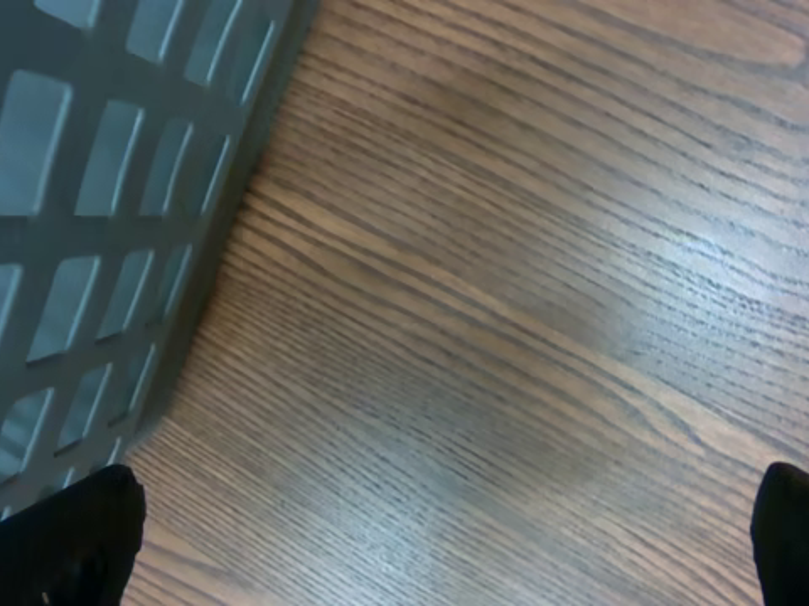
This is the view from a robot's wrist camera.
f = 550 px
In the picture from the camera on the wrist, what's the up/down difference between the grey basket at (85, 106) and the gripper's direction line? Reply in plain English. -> In gripper coordinates, the vertical delta from the gripper's pointing axis to the grey basket is 6.0 cm up.
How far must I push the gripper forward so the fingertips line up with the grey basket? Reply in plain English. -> In the gripper's forward direction, the gap from the tips to the grey basket measures 4.3 cm.
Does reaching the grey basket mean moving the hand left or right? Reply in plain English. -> For alignment with the grey basket, the direction of travel is left.
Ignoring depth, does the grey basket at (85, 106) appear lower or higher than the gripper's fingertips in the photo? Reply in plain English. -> In the photo, the grey basket at (85, 106) appears higher than the gripper's fingertips.
